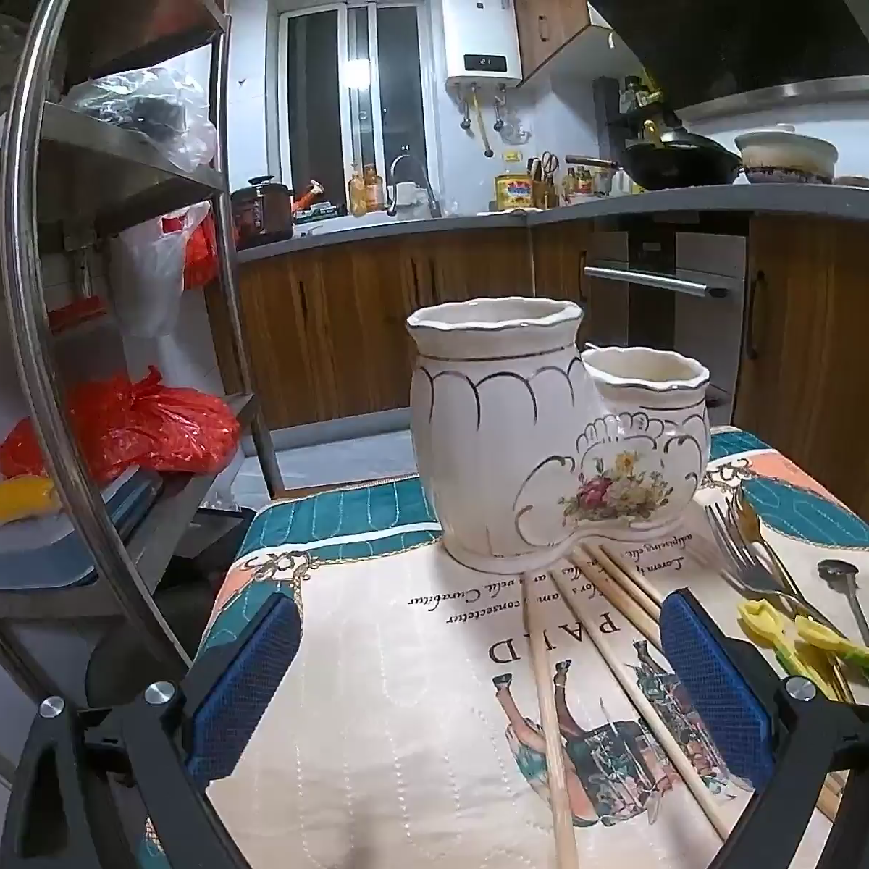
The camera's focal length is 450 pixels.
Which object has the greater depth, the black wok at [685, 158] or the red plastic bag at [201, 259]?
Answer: The red plastic bag.
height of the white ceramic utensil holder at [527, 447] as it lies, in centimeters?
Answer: Approximately 13 cm.
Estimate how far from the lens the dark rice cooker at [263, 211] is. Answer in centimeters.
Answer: Approximately 128 cm.
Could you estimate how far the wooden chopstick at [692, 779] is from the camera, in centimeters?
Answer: Approximately 12 cm.
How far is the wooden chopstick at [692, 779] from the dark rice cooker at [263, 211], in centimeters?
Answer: Approximately 180 cm.
